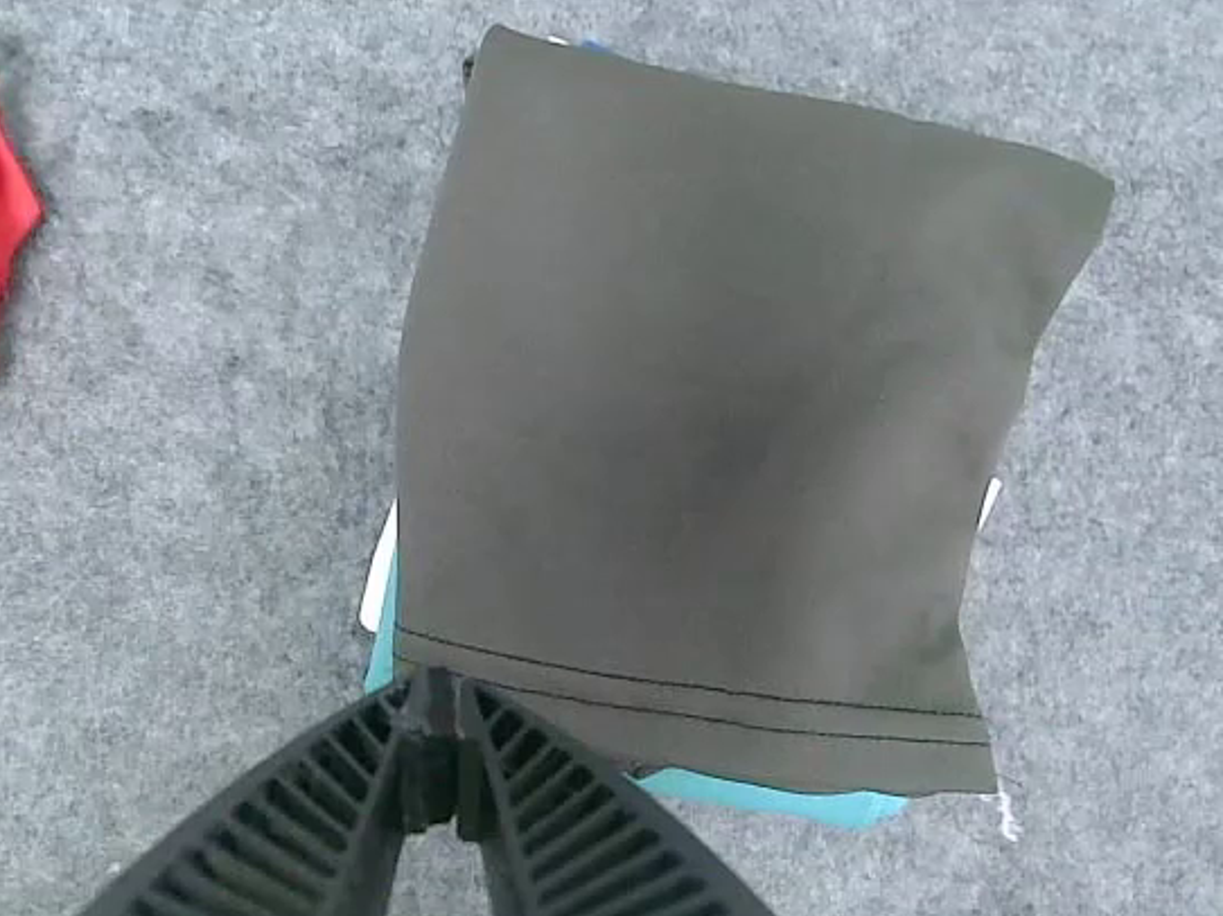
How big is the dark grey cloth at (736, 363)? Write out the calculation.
Real size ≈ 16.4 cm
Opposite edges: (656, 763), (791, 95)
Apparent size = √((791 - 656)² + (763 - 95)²) = 682 px
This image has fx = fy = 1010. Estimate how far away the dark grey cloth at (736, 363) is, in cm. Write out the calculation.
Depth = focal length × real size / apparent size = 1010 × 16.4 / 682 = 24.3 cm
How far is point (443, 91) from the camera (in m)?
0.301
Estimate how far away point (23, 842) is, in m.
0.268
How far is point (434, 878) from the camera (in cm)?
29.3
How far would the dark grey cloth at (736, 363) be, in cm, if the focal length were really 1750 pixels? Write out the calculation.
Depth = focal length × real size / apparent size = 1750 × 16.4 / 682 = 42.1 cm
